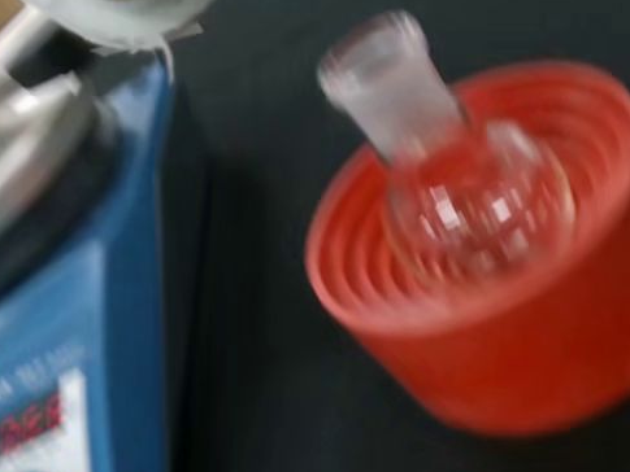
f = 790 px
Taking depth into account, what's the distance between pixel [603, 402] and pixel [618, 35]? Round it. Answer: about 16 centimetres
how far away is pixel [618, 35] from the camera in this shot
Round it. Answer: about 30 centimetres
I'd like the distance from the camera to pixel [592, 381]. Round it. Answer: about 19 centimetres
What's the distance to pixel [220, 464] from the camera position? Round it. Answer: about 26 centimetres
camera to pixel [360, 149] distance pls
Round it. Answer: about 35 centimetres
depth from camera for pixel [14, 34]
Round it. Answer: about 30 centimetres
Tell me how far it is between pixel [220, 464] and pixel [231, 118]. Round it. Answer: about 23 centimetres
